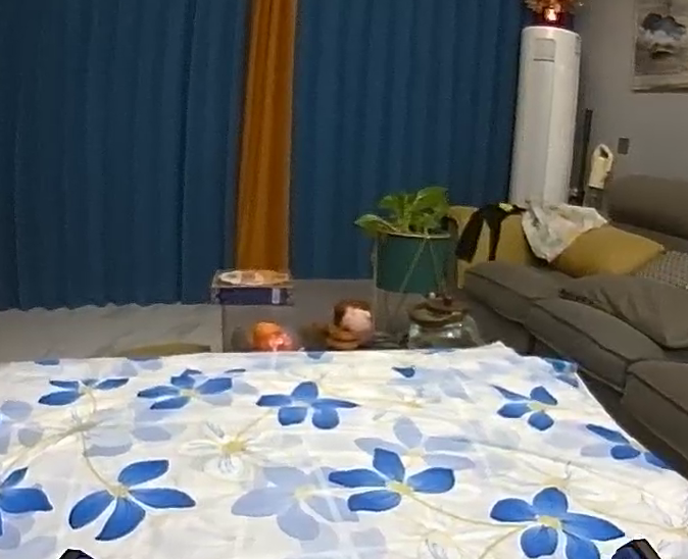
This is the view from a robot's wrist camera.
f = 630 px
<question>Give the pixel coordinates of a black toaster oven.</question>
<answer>not found</answer>
